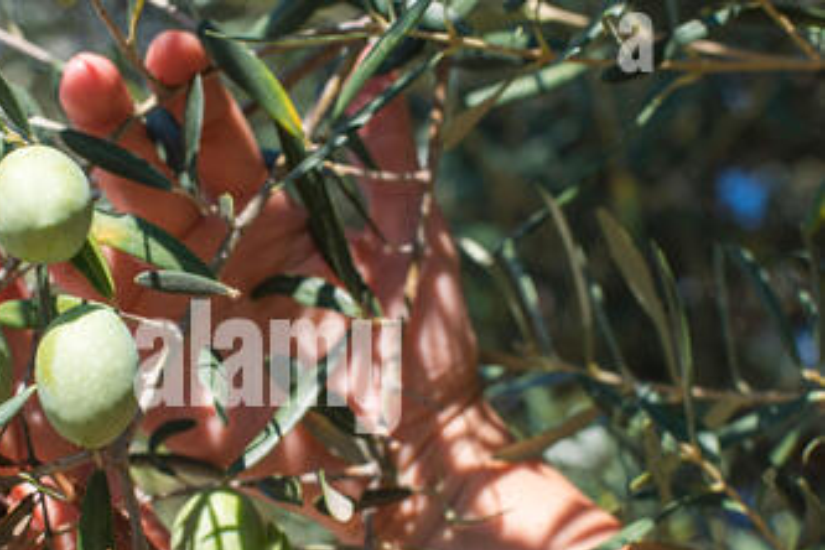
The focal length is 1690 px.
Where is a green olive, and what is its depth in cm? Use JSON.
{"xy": [87, 375], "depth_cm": 28.9}
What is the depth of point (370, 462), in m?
0.386
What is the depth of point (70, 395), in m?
0.289
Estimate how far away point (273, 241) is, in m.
0.410
